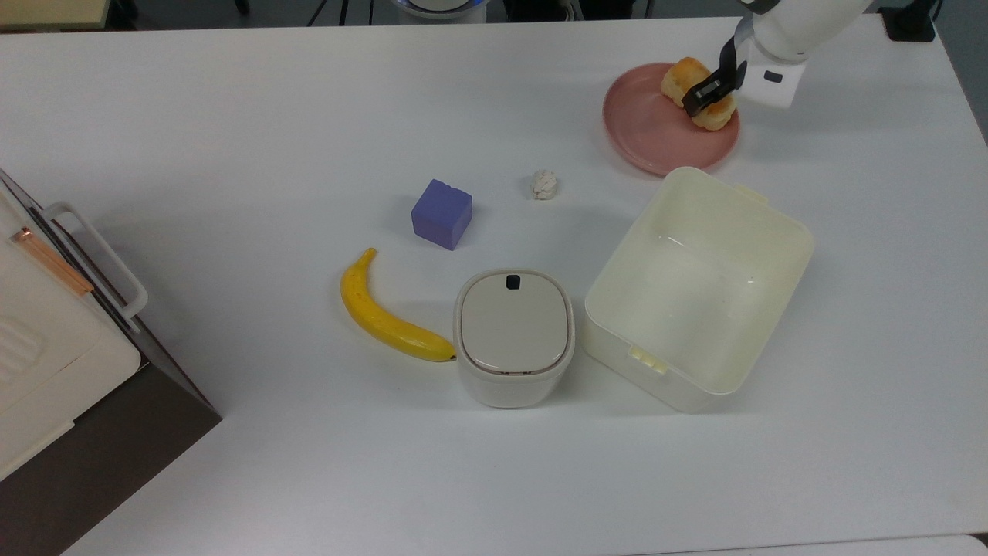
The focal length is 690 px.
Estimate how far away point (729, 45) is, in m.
0.86
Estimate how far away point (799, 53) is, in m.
0.78
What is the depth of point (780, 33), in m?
0.76
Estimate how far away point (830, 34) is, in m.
0.73
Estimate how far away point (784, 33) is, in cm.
75.3
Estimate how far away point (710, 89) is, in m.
0.90
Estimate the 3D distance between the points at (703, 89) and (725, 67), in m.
0.04
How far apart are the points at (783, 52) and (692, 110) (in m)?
0.18
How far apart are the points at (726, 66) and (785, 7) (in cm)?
14.9
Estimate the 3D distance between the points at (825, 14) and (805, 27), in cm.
2.8
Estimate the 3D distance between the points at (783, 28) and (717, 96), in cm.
19.9
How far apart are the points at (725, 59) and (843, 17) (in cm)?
18.0
